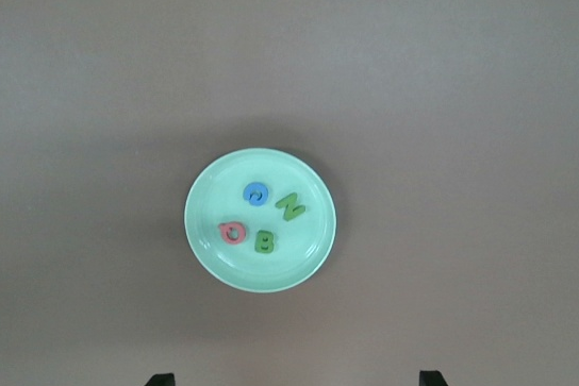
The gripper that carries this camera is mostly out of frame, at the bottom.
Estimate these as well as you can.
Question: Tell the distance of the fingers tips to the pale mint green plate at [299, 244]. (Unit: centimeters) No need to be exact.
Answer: 41 centimeters

